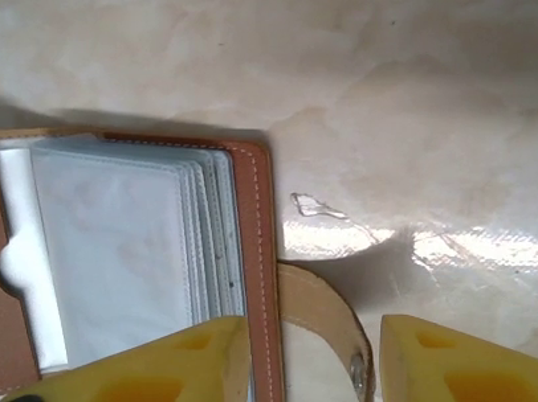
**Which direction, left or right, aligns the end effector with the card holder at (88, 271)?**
left

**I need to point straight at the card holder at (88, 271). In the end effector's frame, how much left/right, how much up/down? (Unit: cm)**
7.5 cm to the left, 4.2 cm down

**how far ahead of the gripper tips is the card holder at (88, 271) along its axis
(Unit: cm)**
approximately 6.9 cm

